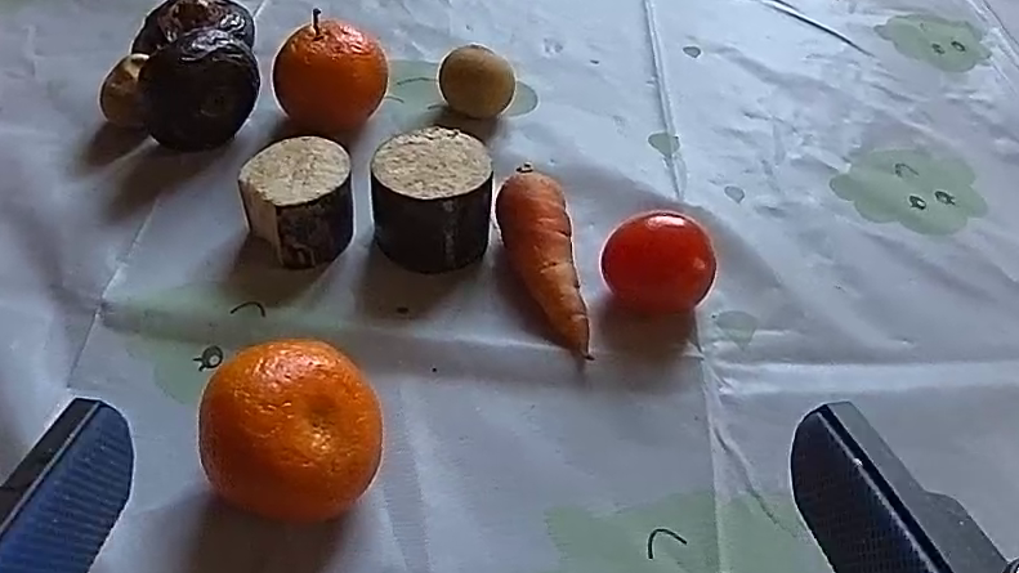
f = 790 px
The small red tomato at (656, 259), when compared with the small tan fruit at (477, 79) in the photo, sits on the right.
The small red tomato at (656, 259) reaches the carrot at (533, 218) after moving, by the camera's directions, 0.031 meters to the left, 0.010 meters up and 0.015 meters forward.
